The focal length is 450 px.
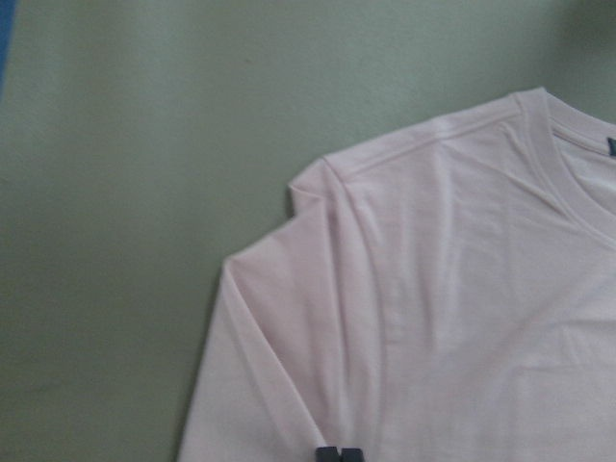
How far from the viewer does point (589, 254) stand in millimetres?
263

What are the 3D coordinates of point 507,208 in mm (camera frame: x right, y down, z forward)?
(115, -15, 258)

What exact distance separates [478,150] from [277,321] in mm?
154

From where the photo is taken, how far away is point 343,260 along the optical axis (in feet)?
0.750

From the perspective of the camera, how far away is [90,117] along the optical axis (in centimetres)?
21.6

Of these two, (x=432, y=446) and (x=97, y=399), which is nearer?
(x=97, y=399)

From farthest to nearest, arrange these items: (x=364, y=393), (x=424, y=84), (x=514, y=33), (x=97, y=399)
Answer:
(x=514, y=33)
(x=424, y=84)
(x=364, y=393)
(x=97, y=399)

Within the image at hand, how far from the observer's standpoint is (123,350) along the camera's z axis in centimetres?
19.7

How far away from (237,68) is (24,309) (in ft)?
0.508

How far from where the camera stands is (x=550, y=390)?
0.238m

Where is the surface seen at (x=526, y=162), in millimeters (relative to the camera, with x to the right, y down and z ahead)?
(131, -43, 268)

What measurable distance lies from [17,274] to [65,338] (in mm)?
35

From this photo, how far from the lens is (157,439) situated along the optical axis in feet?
0.629

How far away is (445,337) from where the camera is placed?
0.758ft

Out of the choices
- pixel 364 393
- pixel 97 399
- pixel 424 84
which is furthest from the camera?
pixel 424 84

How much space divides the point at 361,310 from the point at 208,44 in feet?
0.530

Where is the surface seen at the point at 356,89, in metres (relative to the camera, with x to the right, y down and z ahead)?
(0.027, -0.081, 0.253)

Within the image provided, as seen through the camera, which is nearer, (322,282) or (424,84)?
(322,282)

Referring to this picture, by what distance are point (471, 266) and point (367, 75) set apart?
122 millimetres

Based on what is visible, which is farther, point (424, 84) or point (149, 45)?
point (424, 84)

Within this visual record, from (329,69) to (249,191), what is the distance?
0.086 meters

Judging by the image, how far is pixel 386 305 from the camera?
0.228 metres

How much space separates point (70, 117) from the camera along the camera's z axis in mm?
214
